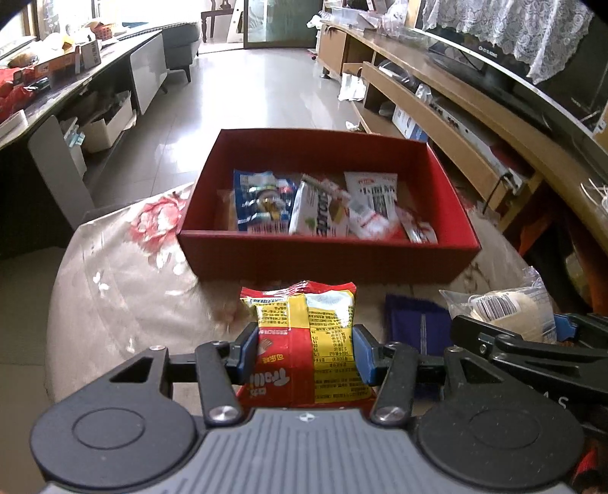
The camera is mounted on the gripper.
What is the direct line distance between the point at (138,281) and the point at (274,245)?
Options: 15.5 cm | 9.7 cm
15.5 cm
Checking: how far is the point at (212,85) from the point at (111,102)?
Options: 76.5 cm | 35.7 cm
76.5 cm
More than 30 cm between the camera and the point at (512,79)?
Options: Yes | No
Yes
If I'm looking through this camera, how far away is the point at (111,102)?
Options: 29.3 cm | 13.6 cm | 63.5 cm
63.5 cm
